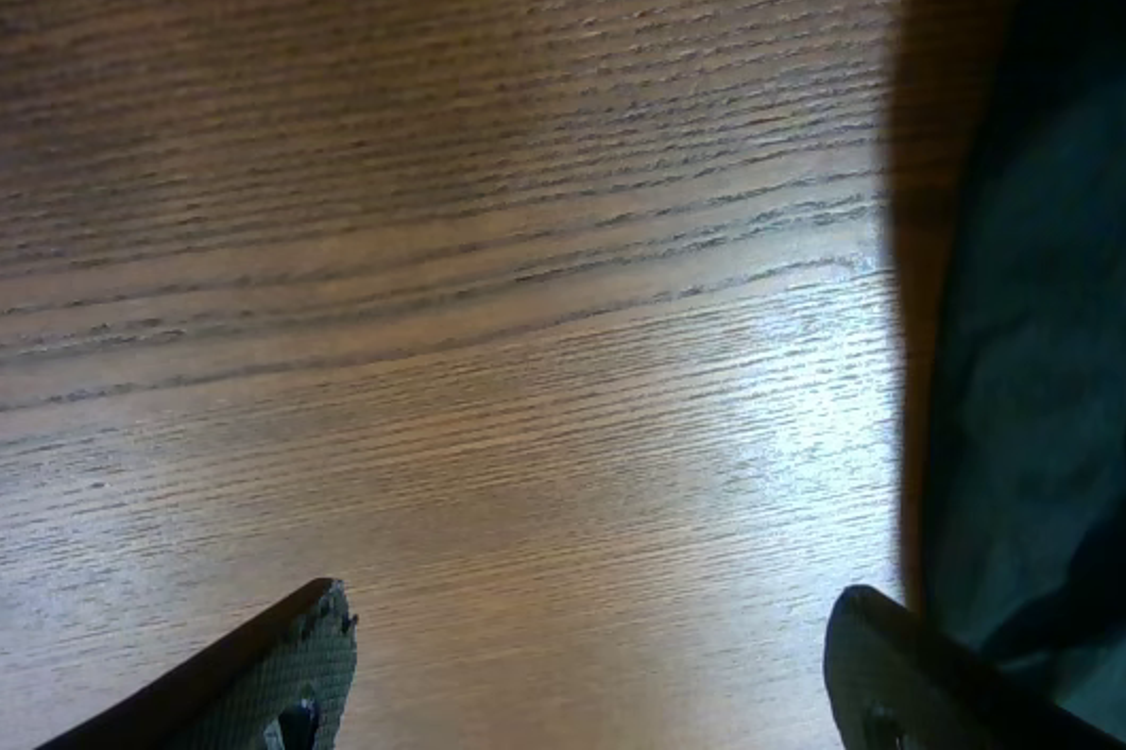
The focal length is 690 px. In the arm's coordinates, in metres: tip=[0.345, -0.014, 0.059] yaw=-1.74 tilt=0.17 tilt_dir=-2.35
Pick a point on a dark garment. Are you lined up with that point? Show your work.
Dark garment: at (1097, 523)
Where the gripper would land: (548, 371)
Error right in the image ≈ 0.134 m
Error up in the image ≈ -0.042 m
Image right, in the arm's axes = (cos(yaw), sin(yaw)) = (cos(-1.74), sin(-1.74)) = (-0.168, -0.986)
Image up, in the arm's axes = (-sin(yaw), cos(yaw)) = (0.986, -0.168)
Move = error right × image right + error up × image up = 0.134 × (-0.168, -0.986) + (-0.042) × (0.986, -0.168) = (-0.064, -0.125) m
Target = tip + move = (0.345, -0.014) + (-0.064, -0.125) = (0.281, -0.139) m
Length of the move = √((-0.064)² + (-0.125)²) = 0.140 m
Lined up (within 0.02 m)? 0.140 ≥ 0.02, so no
